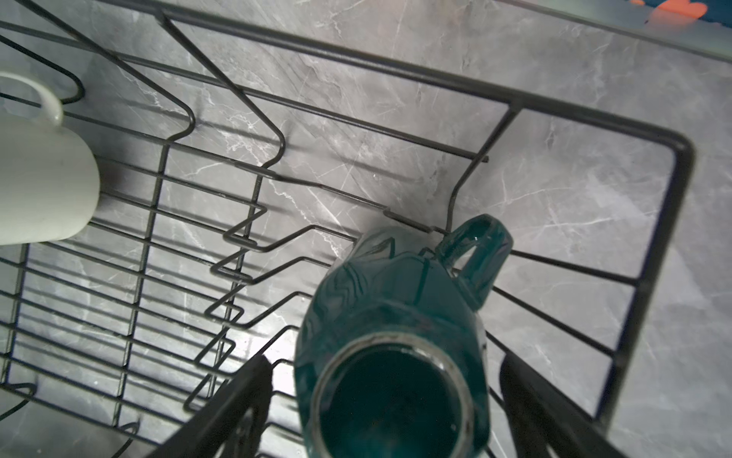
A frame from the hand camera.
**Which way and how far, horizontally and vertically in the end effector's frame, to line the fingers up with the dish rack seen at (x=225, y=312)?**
Left by 5.3 in / down by 3.0 in.

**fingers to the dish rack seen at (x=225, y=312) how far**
7.3 in.

